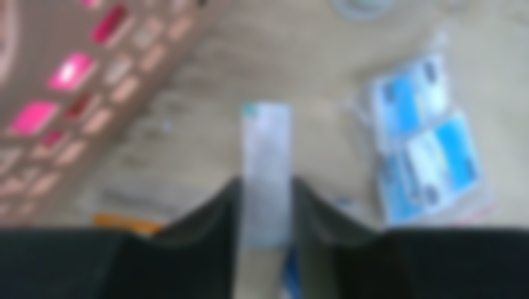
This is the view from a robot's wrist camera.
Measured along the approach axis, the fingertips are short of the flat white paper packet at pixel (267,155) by 0.018 m.
